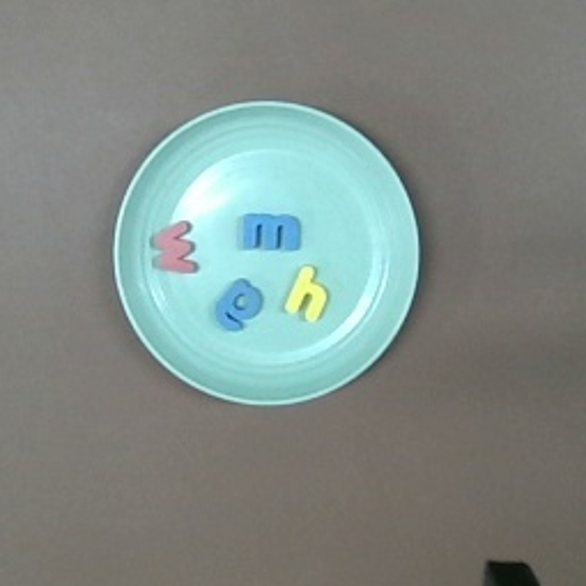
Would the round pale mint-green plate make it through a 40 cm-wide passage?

Yep

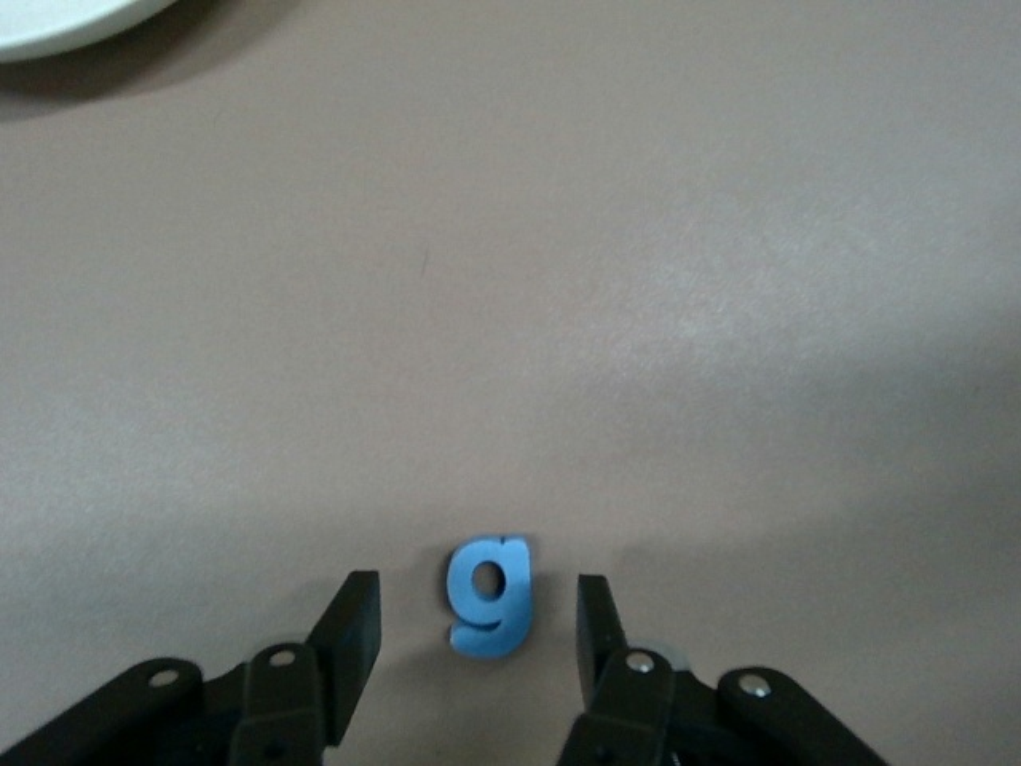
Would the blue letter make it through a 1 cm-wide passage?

Nope

